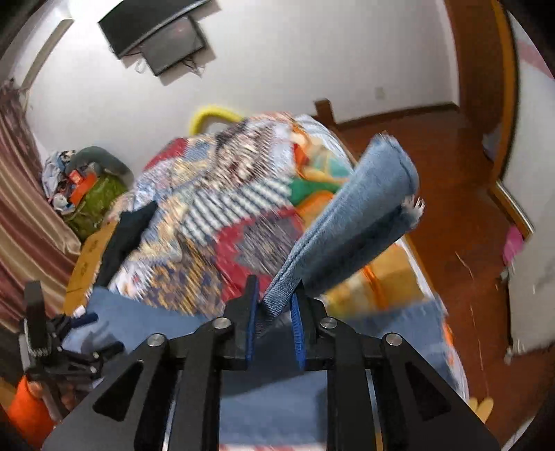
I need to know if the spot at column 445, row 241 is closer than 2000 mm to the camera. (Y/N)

Y.

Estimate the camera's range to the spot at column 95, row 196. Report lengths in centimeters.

123.3 cm.

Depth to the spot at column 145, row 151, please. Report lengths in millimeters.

1429 mm.

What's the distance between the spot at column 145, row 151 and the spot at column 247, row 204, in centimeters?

151.3 cm.

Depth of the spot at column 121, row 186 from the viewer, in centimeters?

154.1 cm.

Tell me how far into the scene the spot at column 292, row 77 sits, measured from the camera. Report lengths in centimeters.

115.3 cm.

